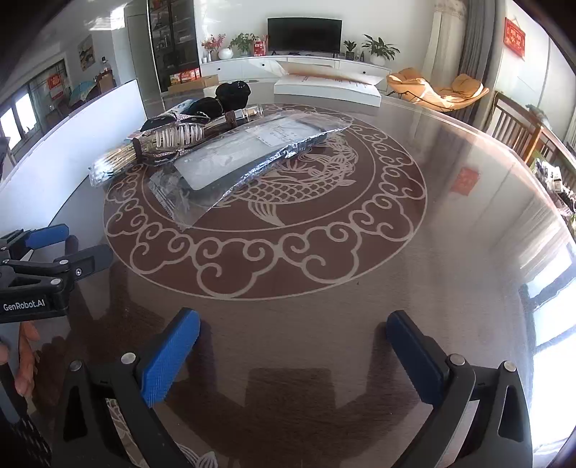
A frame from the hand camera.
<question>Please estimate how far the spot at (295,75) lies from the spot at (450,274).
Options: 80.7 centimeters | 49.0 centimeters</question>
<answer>49.0 centimeters</answer>
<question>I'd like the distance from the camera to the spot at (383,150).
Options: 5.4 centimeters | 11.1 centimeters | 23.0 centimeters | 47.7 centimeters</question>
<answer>23.0 centimeters</answer>
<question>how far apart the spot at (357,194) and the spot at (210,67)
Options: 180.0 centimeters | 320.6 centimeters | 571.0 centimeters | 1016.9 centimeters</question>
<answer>320.6 centimeters</answer>
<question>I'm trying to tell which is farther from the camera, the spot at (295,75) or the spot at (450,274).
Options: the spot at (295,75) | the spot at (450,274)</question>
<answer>the spot at (295,75)</answer>
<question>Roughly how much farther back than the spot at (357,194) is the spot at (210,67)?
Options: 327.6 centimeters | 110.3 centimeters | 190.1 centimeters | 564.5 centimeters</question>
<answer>190.1 centimeters</answer>
